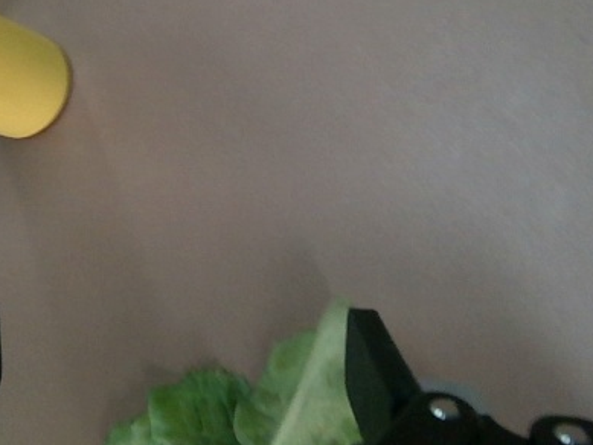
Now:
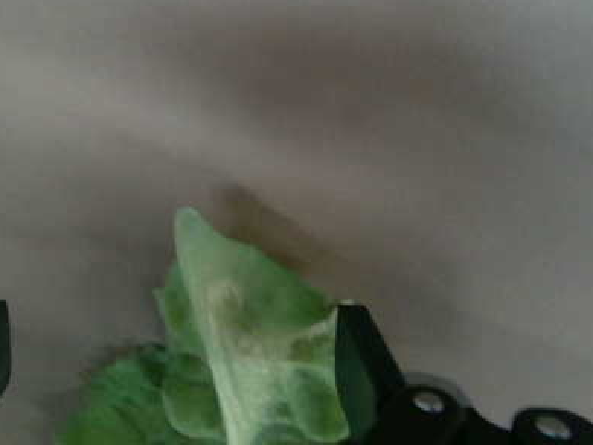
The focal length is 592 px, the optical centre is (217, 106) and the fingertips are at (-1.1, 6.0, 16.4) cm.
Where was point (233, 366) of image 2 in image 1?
[308, 403]
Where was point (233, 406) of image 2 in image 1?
[289, 429]
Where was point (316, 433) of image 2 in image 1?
out of view
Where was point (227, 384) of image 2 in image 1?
[295, 414]
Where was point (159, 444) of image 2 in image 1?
[206, 440]
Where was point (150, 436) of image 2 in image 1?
[204, 430]
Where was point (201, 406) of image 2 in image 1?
[257, 428]
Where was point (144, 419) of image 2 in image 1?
[206, 417]
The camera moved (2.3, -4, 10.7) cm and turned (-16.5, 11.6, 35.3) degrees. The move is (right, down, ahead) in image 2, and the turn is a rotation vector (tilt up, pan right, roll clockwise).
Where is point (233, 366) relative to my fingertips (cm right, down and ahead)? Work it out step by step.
In image 1: (308, 403)
Lens distortion: small
Corrected for the turn = (308, 403) rotated by (16.5, -11.6, -35.3) degrees = (281, 156)
Shift in y = 156 - 366 = -210 px
Pixels from centre = 156 - 106 = 50 px
Depth = (focal length * move down - pixels from centre * move ahead) / shift = (592 * (-4) - 50 * 10.7) / (-210) = (-2368 - 535) / (-210) = -2903 / (-210) = 13.8 cm
Right of the camera = (x - centre x) * depth / focal length = (233 - 217) * 13.8 / 592 = 0.4 cm
Down from the camera = (y - centre y) * depth / focal length = (366 - 106) * 13.8 / 592 = 6.1 cm
Offset = (right, down, depth) - fingertips = (0.4, 6.1, 13.8) - (-1.1, 6.0, 16.4) = (1.5, 0.1, -2.6) cm
Between the fingers? maybe
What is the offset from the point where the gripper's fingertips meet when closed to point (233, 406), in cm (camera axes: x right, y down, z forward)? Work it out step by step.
In image 1: (289, 429)
Lens distortion: small
Corrected for the turn = (289, 429) rotated by (16.5, -11.6, -35.3) degrees = (280, 183)
Shift in y = 183 - 406 = -223 px
Pixels from centre = 183 - 106 = 77 px
Depth = (focal length * move down - pixels from centre * move ahead) / shift = (592 * (-4) - 77 * 10.7) / (-223) = (-2368 - 823.9) / (-223) = -3191.9 / (-223) = 14.3 cm
Right of the camera = (x - centre x) * depth / focal length = (233 - 217) * 14.3 / 592 = 0.4 cm
Down from the camera = (y - centre y) * depth / focal length = (406 - 106) * 14.3 / 592 = 7.2 cm
Offset = (right, down, depth) - fingertips = (0.4, 7.2, 14.3) - (-1.1, 6.0, 16.4) = (1.5, 1.2, -2.1) cm
Between the fingers? maybe
